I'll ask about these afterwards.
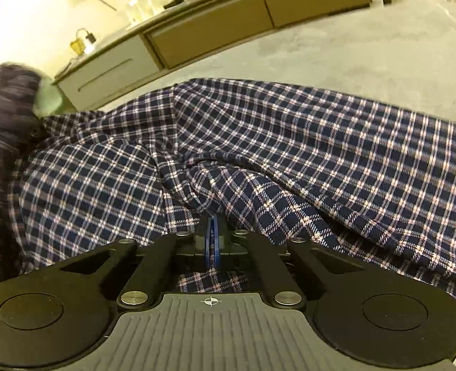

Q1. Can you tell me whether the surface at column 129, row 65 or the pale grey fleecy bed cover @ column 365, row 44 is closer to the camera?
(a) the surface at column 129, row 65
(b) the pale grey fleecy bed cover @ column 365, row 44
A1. b

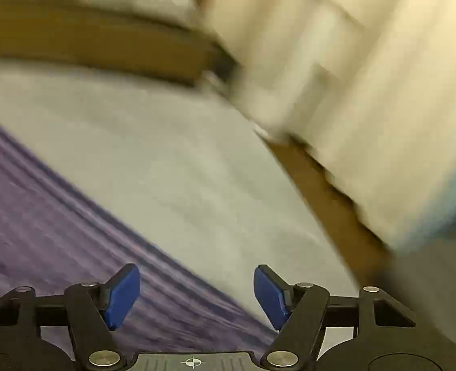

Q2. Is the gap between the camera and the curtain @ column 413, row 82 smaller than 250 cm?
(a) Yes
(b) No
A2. a

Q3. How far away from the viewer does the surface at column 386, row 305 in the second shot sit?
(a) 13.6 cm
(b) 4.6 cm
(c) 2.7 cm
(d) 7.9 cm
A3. d

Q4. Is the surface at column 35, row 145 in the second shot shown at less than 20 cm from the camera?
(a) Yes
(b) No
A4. b

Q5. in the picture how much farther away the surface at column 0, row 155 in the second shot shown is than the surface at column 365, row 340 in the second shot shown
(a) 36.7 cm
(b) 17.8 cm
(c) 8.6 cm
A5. b

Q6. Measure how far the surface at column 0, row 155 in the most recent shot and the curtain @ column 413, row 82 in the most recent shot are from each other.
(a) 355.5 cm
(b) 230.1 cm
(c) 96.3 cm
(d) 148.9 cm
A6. d

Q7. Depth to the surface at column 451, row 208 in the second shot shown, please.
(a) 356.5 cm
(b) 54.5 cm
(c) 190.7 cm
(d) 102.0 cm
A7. d

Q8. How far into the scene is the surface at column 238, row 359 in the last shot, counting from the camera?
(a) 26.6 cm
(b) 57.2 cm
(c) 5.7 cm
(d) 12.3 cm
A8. c

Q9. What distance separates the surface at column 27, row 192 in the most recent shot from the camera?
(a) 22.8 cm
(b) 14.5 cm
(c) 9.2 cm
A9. a

